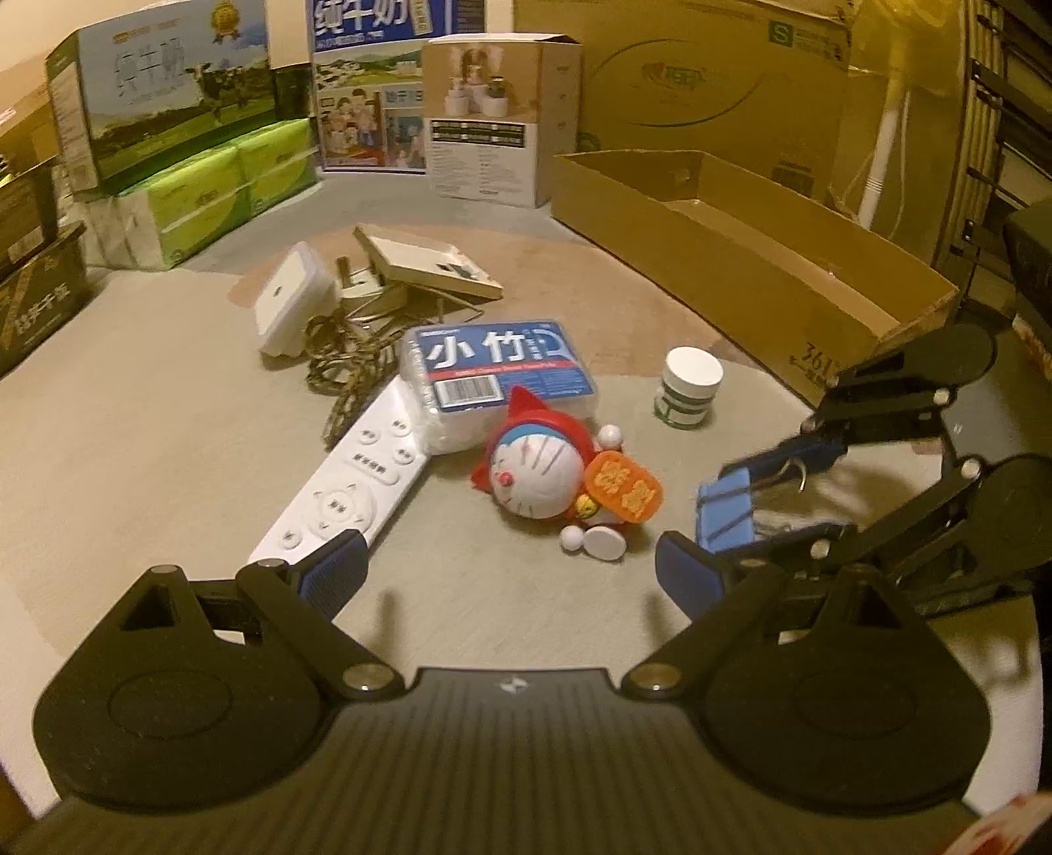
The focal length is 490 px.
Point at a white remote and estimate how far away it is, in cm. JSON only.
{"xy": [363, 479], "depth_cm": 20.2}
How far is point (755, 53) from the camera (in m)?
0.38
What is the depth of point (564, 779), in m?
0.04
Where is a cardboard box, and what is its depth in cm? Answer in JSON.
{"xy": [502, 96], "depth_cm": 40.1}
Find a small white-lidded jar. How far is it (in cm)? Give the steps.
Position in the image: (692, 375)
Edge pixels: (677, 428), (699, 349)
Apparent size = √((699 - 677)² + (428 - 349)²) = 82 px
Actual size ≈ 4.2 cm
Depth = focal length × actual size / apparent size = 490 × 4.2 / 82 = 25.1 cm
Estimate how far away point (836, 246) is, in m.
0.38
